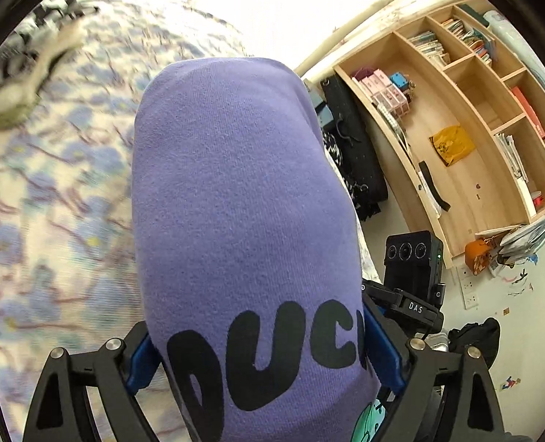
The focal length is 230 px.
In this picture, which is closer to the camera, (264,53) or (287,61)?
(264,53)

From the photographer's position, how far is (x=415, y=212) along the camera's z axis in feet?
3.380

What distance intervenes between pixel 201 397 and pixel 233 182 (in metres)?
0.082

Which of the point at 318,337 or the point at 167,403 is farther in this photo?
the point at 167,403

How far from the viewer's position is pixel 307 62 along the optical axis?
105.0cm

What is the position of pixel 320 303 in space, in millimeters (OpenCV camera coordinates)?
(17, 29, 75)

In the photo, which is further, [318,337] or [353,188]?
[353,188]

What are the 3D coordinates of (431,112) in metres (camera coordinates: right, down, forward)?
(0.908, -0.636, 0.943)

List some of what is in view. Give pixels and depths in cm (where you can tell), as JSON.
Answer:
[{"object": "floral bedspread", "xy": [50, 214]}, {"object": "black-and-white garment", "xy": [24, 68]}, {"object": "wooden bookshelf", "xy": [459, 134]}, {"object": "purple sweatshirt", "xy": [242, 214], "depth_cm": 7.8}]

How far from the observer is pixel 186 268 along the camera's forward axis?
0.240ft

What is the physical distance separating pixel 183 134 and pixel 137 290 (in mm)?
175

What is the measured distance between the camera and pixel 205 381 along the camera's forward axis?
63mm

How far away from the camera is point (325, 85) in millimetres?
1083

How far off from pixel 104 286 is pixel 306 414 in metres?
0.203

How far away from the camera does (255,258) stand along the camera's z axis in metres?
0.074

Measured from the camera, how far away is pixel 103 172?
0.688 feet

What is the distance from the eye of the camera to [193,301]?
0.071 meters

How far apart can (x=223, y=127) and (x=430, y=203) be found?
0.981 metres
